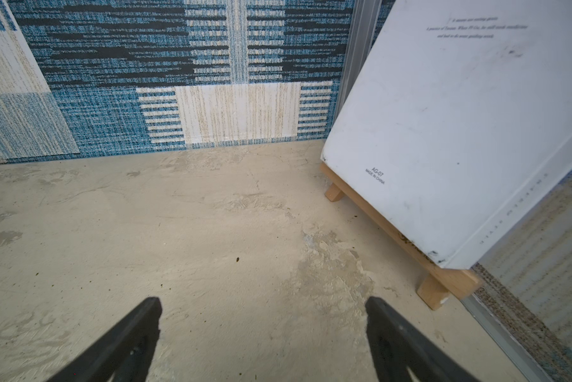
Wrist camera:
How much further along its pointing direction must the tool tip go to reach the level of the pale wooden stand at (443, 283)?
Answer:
6.4 centimetres forward.
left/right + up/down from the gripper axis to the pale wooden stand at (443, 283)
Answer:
Move the gripper 14.8 centimetres right and 5.6 centimetres down.
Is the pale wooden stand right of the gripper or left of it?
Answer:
Hmm, right.
